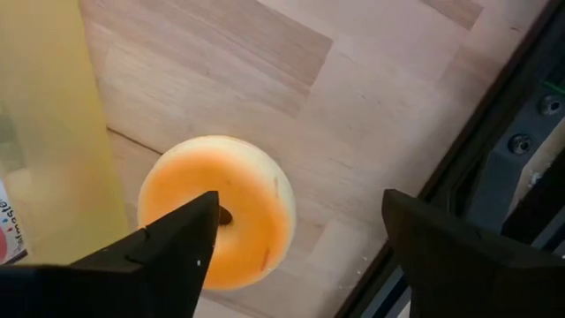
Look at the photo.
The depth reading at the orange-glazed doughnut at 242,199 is 13.9 centimetres.
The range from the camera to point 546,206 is 15.1 centimetres.
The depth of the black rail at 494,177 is 12.6 centimetres.
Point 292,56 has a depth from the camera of 14.4 centimetres.
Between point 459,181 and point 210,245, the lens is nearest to point 210,245.
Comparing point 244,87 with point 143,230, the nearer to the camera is point 143,230.
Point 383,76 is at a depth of 14.5 centimetres.
